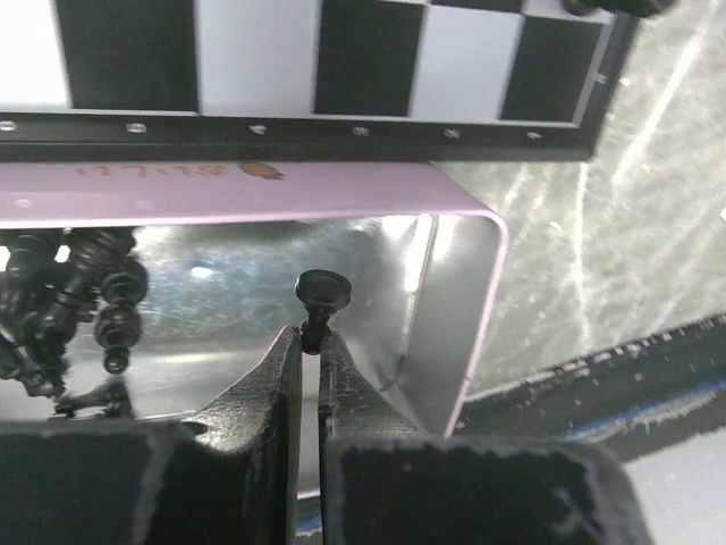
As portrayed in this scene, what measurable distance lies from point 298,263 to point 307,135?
5.5 centimetres

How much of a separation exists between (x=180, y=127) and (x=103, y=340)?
8.2cm

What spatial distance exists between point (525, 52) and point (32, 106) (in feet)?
0.467

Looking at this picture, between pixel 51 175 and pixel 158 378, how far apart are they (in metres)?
0.096

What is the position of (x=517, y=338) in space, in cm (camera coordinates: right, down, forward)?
(7.7, 3.3, 25.0)

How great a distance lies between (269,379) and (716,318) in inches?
11.85

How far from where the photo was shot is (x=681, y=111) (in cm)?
20.9

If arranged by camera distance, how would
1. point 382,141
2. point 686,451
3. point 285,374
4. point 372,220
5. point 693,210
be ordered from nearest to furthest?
point 285,374, point 382,141, point 372,220, point 693,210, point 686,451

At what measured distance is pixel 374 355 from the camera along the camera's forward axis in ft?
0.730

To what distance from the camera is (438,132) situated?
16.0 centimetres

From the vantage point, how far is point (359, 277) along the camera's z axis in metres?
0.198

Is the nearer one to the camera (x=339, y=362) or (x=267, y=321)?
(x=339, y=362)

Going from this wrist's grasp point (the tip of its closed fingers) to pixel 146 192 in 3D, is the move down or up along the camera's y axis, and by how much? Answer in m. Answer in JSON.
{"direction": "up", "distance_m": 0.039}

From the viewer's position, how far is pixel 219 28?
125 millimetres

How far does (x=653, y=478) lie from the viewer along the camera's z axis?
0.373 metres

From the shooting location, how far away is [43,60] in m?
0.115

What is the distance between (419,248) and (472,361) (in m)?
0.053

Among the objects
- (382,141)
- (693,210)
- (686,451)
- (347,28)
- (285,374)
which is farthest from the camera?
(686,451)

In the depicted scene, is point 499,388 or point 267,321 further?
point 499,388

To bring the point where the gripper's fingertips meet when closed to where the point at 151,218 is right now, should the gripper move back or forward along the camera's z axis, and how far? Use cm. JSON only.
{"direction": "back", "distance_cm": 3.5}

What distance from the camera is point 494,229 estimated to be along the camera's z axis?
148 mm

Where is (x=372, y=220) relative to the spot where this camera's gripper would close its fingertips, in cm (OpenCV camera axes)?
(1.8, -3.8, 3.8)

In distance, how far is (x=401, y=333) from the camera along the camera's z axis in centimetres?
22.0

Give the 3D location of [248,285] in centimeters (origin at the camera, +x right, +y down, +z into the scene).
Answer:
(-4.3, 0.5, 18.3)

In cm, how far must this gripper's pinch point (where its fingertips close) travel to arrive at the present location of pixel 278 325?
5.3

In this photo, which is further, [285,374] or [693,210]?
[693,210]

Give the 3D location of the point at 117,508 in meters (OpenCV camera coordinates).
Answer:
(-0.015, 0.015, 0.029)
